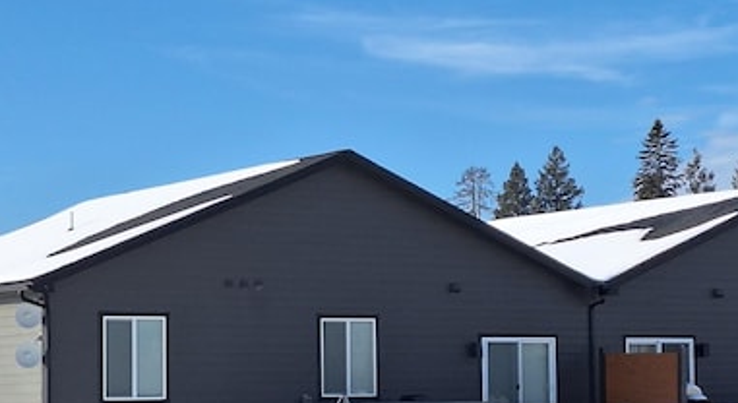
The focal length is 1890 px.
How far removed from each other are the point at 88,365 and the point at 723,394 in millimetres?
11133

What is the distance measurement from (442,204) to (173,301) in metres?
4.59

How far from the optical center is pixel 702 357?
31.0 meters

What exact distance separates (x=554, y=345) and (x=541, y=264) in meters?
1.33

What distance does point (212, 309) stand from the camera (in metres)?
26.6

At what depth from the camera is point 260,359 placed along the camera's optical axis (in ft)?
88.4

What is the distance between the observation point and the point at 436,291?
28751 mm

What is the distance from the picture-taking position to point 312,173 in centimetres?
2783

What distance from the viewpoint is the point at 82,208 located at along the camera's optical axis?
117 ft

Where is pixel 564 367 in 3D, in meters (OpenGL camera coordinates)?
(3.10, -2.63, -29.92)

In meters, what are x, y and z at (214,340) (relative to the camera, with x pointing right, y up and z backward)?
(-2.17, -1.94, -26.56)

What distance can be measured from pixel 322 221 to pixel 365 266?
0.95 m

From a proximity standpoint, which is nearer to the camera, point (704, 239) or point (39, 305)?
point (39, 305)

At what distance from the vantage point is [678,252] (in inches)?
1214

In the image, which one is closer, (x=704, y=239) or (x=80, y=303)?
(x=80, y=303)

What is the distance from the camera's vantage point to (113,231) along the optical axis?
95.4ft

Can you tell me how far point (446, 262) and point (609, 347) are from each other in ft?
11.1

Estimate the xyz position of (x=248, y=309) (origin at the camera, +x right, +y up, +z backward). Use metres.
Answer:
(-1.71, -1.53, -26.95)

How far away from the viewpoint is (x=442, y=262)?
94.7ft

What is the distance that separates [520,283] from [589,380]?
199 cm
